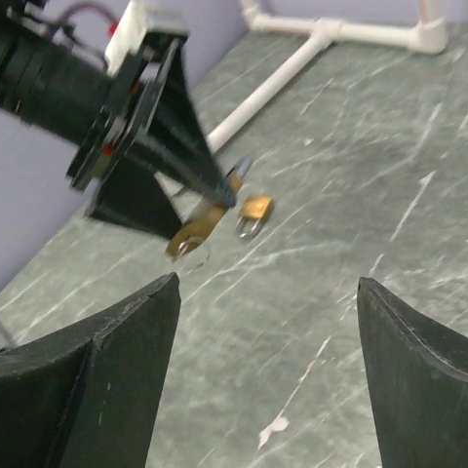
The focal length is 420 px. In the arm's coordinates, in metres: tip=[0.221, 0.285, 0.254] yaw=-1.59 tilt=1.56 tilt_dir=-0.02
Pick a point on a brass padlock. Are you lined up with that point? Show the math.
Brass padlock: pixel (255, 210)
Going straight down, the gripper lands at: (403, 444)
Error right in the picture: about -0.126 m
Error up in the picture: about 0.270 m
Picture right, in the arm's axes = (cos(yaw), sin(yaw)) = (cos(-1.59), sin(-1.59)) = (-0.019, -1.000)
Picture up, in the arm's axes = (-sin(yaw), cos(yaw)) = (1.000, -0.019)
Move = error right * picture right + error up * picture up = -0.126 * (-0.019, -1.000) + 0.270 * (1.000, -0.019) = (0.272, 0.121) m
Goal = tip + move = (0.221, 0.285) + (0.272, 0.121) = (0.493, 0.406) m
Length of the move = sqrt(0.272^2 + 0.121^2) = 0.298 m
Lined up (within 0.02 m)? 0.298 >= 0.02, so no
